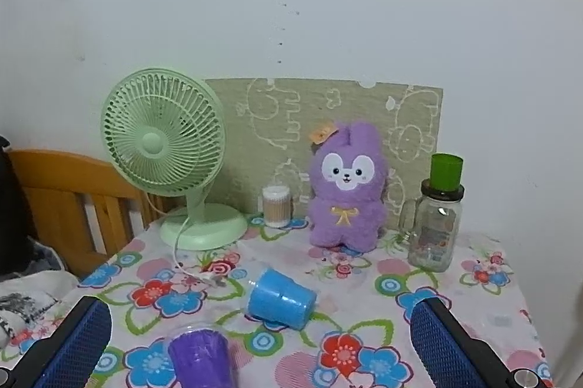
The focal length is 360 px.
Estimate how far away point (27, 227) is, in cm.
97.3
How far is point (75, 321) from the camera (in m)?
0.09
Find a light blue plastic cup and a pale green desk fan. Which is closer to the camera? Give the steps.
Light blue plastic cup: at (282, 299), depth ≈ 43.5 cm
Pale green desk fan: at (169, 160), depth ≈ 54.9 cm
Compare the depths: 43.5 < 54.9
Answer: light blue plastic cup
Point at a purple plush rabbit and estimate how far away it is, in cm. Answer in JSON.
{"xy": [348, 186], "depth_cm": 59.7}
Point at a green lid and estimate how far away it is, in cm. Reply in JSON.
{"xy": [446, 173], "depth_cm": 49.3}
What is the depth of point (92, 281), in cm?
55.5
